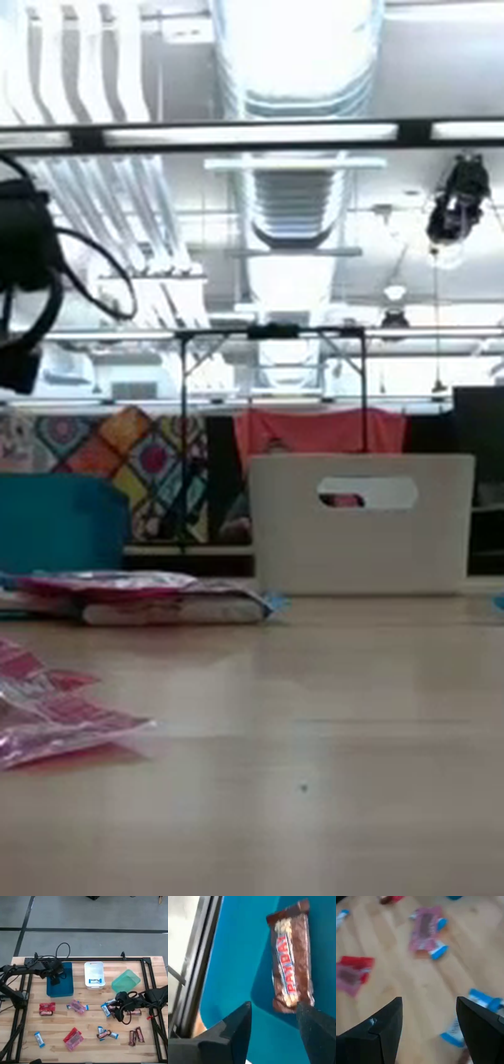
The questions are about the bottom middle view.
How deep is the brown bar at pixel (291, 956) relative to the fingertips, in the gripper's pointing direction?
0.039 metres

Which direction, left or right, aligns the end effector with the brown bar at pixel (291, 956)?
Right

